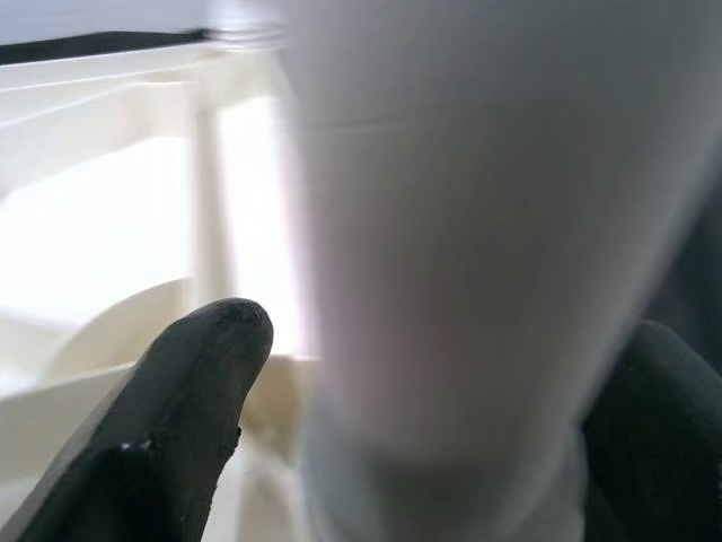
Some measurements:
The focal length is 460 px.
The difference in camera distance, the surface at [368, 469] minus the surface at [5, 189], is -12 cm.
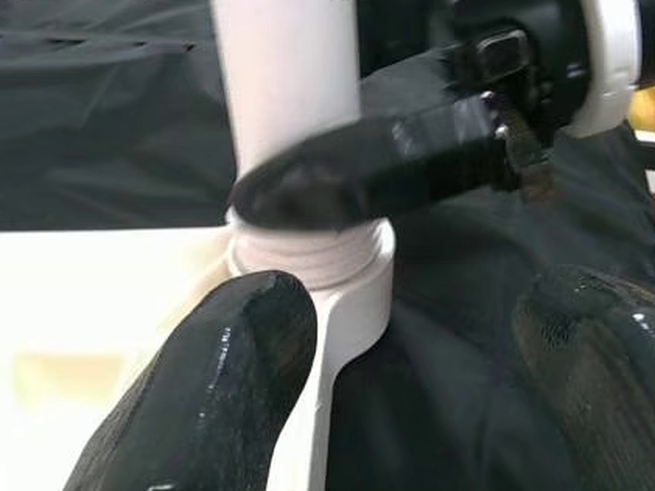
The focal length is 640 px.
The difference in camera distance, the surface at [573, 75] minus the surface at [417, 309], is -7 cm.
